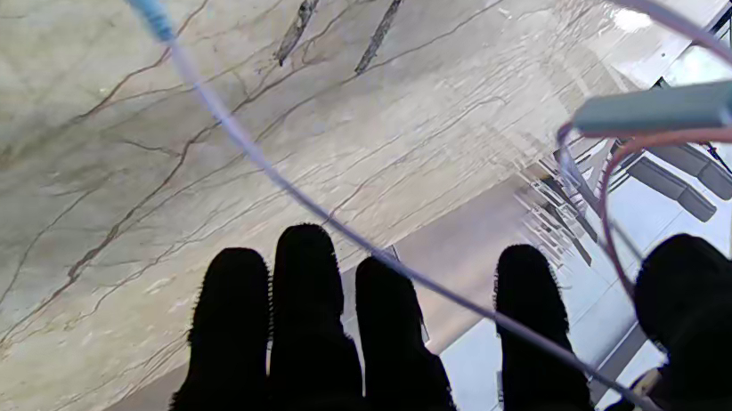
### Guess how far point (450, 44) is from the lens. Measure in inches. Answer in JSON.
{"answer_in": 12.0}

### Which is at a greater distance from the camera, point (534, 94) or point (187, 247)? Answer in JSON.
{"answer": "point (534, 94)"}

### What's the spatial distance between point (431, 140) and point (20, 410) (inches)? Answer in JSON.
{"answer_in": 13.1}

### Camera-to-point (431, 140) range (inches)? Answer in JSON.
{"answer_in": 16.0}

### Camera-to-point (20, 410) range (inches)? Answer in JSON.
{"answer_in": 13.1}

